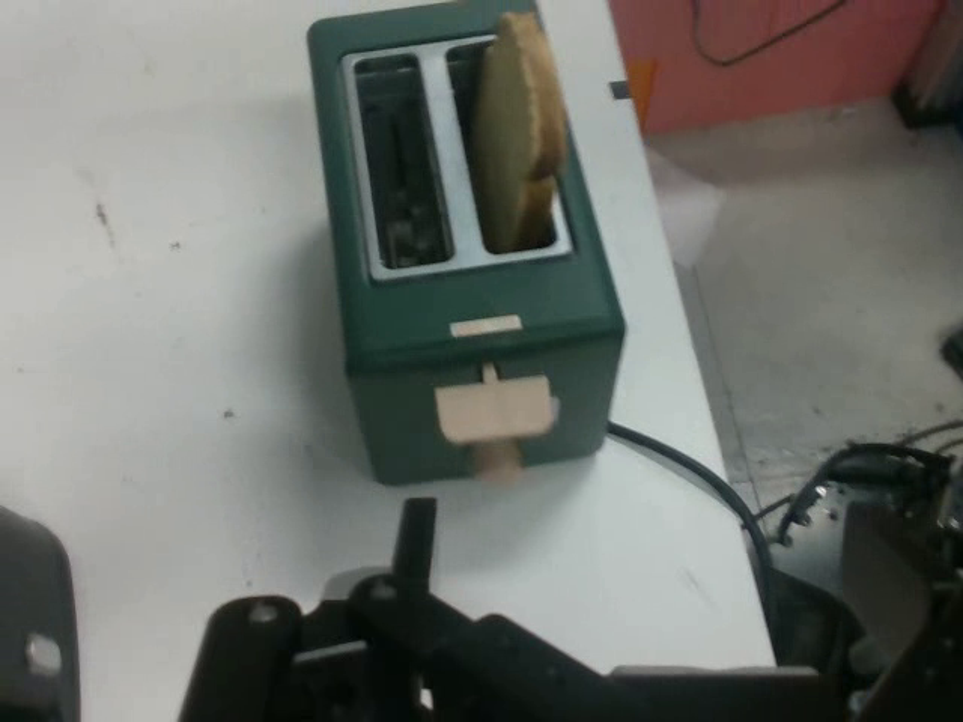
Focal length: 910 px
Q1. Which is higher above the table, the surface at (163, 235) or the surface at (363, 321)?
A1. the surface at (363, 321)

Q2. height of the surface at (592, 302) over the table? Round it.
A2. 16 cm

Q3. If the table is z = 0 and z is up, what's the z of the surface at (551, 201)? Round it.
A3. 16 cm

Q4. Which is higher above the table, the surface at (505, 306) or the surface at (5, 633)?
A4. the surface at (505, 306)

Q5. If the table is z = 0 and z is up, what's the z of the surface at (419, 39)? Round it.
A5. 15 cm

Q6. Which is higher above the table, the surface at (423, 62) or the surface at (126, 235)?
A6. the surface at (423, 62)

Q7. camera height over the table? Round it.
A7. 50 cm

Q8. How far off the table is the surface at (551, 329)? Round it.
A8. 16 cm

